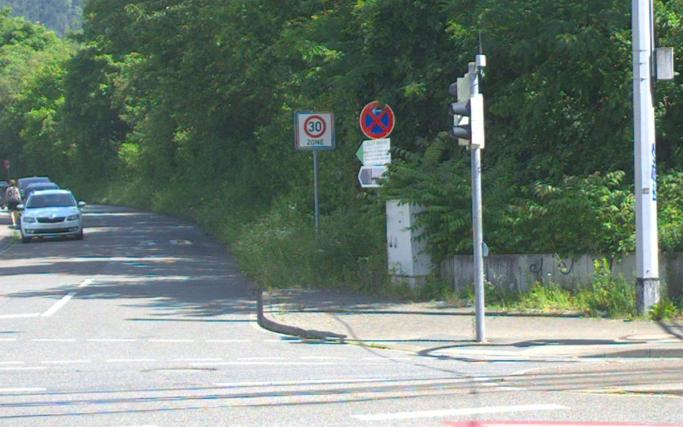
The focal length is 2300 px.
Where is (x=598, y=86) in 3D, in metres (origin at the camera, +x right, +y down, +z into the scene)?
(3.64, -1.79, 32.42)

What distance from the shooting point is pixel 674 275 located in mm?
29105

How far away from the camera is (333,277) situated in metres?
35.9

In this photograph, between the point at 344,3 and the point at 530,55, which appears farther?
the point at 344,3

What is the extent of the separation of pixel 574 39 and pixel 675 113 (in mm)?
1887

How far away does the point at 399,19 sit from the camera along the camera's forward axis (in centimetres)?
3561

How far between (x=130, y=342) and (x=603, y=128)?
8351mm

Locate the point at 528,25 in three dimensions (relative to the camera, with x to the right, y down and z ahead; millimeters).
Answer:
(2582, -2587, 31749)

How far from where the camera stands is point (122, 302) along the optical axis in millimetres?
35336

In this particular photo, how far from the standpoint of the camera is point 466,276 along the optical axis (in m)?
32.4

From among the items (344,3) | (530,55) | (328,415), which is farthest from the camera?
(344,3)

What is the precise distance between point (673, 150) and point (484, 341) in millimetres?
3877

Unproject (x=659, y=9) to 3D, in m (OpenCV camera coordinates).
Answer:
(4.03, -2.57, 29.08)

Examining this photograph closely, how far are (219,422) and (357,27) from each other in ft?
69.9

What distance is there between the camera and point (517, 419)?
630 inches

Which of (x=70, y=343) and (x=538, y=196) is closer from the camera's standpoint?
(x=70, y=343)

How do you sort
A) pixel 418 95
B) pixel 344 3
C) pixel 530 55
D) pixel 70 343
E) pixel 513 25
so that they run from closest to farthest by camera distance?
pixel 70 343 < pixel 513 25 < pixel 530 55 < pixel 418 95 < pixel 344 3

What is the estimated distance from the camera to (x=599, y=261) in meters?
31.0

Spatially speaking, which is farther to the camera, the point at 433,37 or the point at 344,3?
the point at 344,3

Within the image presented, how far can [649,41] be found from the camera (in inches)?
1306

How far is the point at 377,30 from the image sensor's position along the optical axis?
35944 mm

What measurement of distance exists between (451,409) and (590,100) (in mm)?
17270

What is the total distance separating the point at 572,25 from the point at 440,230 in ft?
11.4
